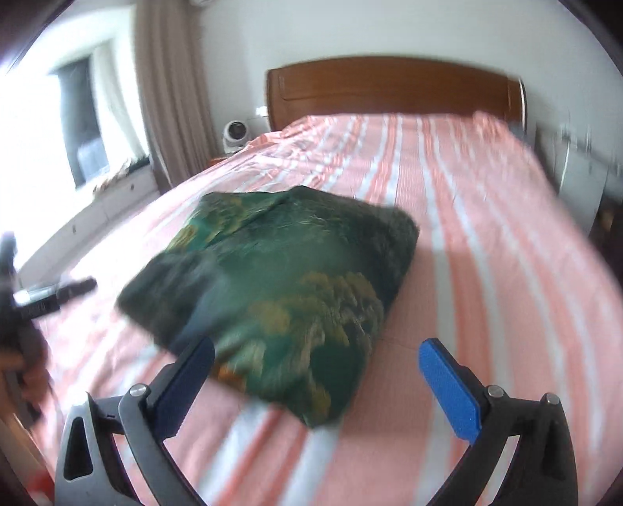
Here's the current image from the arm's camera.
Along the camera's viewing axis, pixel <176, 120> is 1.534 metres out.
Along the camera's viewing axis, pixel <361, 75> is 1.181 metres out.
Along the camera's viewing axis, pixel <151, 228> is 0.579 metres out.
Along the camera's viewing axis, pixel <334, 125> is 1.203 metres out.
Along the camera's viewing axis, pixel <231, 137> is 1.676 metres out.
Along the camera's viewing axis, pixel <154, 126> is 1.372 metres out.
